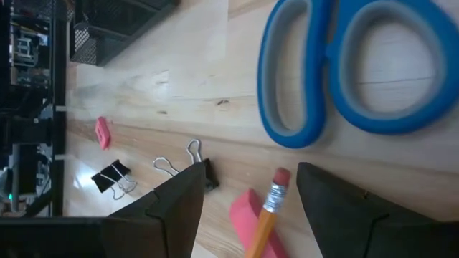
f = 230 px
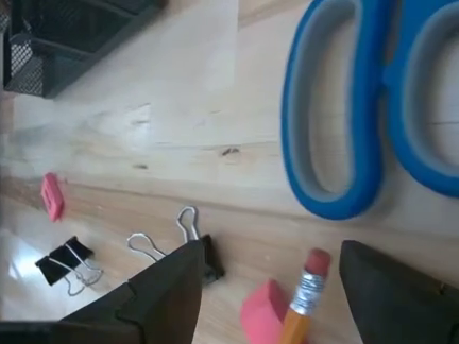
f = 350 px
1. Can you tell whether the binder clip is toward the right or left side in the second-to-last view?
left
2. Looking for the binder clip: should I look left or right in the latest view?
left
